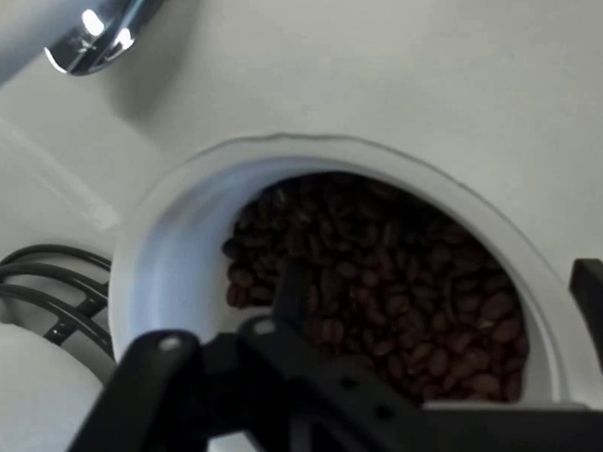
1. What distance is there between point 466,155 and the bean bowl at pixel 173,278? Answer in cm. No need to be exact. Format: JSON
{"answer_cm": 11}
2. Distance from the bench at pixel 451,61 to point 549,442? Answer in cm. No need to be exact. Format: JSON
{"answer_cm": 12}
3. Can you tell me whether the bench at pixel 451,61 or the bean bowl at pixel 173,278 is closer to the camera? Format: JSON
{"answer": "bench"}
